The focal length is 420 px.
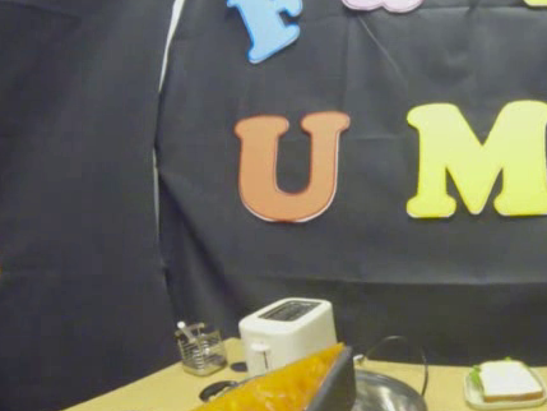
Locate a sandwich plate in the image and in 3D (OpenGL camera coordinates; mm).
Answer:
(506,382), at (378, -370, -584)

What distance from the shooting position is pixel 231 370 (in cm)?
82.2

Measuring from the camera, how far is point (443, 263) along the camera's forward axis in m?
0.91

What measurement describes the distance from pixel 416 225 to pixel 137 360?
90.7 cm

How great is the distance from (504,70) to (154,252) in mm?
1077

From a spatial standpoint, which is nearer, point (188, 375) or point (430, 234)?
point (188, 375)

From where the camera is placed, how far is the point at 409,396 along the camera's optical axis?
0.47 metres

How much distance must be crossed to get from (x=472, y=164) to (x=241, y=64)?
0.75 m

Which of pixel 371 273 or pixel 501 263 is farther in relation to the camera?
pixel 371 273

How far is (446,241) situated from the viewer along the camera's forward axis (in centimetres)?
91.1

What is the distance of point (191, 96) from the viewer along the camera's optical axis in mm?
1237

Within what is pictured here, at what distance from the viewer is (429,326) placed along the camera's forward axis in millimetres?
911

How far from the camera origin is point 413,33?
989 mm

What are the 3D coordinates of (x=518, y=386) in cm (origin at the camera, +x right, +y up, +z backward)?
(38.8, -37.2, -56.0)

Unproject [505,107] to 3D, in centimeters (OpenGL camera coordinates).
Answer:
(54.7, 27.7, -85.5)

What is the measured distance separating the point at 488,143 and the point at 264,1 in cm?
86.8

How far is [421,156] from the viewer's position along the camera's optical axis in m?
0.96

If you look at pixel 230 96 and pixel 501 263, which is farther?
pixel 230 96
